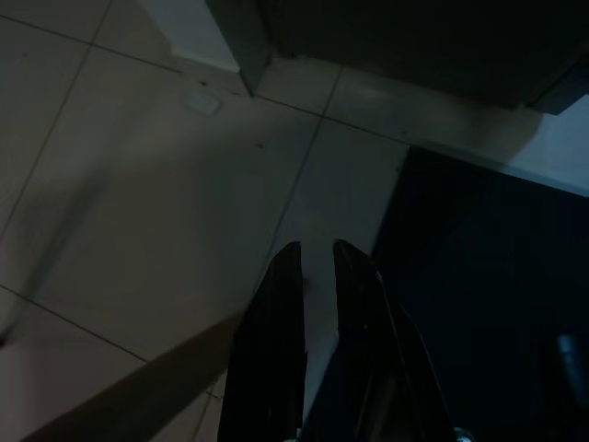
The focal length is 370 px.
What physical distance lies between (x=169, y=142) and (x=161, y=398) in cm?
69.4

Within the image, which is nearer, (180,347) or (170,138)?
(180,347)

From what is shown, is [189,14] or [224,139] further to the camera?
[224,139]

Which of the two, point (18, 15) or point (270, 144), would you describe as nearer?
point (270, 144)

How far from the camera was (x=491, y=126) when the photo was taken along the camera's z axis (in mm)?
775

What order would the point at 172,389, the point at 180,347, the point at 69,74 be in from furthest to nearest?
the point at 69,74 → the point at 180,347 → the point at 172,389

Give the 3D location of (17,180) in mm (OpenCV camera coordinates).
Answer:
(-698, -100, 920)

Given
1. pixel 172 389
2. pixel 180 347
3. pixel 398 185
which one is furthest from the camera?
pixel 398 185

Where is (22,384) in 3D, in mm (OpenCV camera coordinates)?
(-625, 378, 838)

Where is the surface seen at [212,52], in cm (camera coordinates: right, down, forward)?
(-16.3, -33.0, 72.3)

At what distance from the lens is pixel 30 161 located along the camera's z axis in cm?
92.2

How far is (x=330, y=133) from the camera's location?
82.3cm

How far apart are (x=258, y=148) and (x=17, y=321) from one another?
700mm

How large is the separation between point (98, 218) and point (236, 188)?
341 millimetres

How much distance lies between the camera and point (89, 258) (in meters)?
0.856

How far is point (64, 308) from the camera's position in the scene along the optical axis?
0.849 m

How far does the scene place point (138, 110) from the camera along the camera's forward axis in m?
0.892

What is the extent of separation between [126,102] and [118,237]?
1.086 ft

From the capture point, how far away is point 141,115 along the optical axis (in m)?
0.889

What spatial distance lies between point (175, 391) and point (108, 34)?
973 mm

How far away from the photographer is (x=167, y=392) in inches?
11.44

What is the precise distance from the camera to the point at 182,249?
32.53 inches

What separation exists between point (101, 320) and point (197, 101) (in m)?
0.552
